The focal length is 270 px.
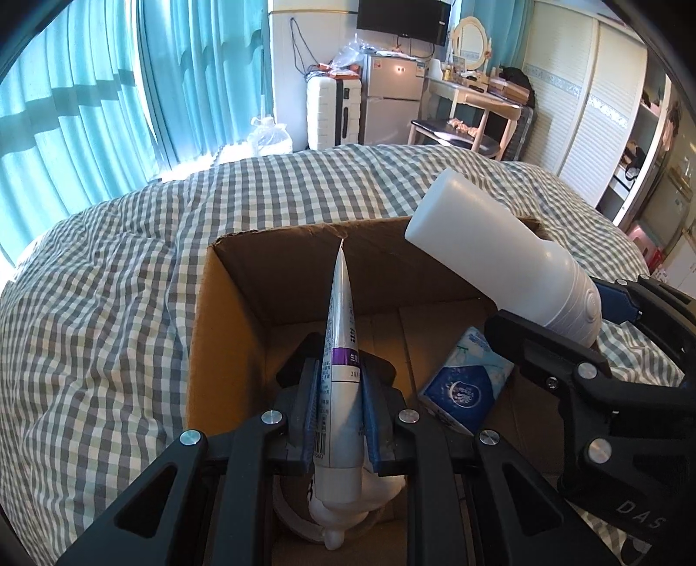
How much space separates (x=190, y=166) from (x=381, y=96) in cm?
143.2

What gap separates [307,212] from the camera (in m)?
0.294

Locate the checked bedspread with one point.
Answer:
(108,283)

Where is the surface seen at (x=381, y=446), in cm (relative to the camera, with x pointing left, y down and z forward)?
(-1.3, 4.3, 7.0)

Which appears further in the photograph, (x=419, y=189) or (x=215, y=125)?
(x=215, y=125)

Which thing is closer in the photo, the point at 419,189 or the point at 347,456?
the point at 347,456

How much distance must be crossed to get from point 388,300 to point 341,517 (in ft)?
0.518

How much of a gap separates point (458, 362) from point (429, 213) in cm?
14.2

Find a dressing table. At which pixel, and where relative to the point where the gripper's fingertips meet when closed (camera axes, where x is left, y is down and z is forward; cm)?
[474, 100], offset (-64.5, -97.0, 74.7)

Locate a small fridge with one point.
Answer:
(391, 100)

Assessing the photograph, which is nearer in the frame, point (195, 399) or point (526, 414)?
point (195, 399)

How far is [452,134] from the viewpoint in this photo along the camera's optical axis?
117.3cm

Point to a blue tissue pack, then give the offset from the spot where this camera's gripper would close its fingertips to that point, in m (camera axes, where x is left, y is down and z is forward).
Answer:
(461, 379), offset (-0.091, 0.024, 0.045)

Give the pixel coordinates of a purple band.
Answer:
[344, 357]

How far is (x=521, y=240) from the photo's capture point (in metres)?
0.076

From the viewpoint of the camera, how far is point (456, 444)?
0.066 meters

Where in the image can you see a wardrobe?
[578,109]

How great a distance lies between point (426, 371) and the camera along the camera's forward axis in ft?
0.654

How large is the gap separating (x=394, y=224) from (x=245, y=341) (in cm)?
11.5

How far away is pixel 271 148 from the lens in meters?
1.211

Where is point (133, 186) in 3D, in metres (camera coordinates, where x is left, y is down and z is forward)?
(1.151, -0.633, 1.082)

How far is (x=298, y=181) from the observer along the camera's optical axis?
0.328 meters

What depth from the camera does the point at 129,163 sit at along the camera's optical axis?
3.309ft
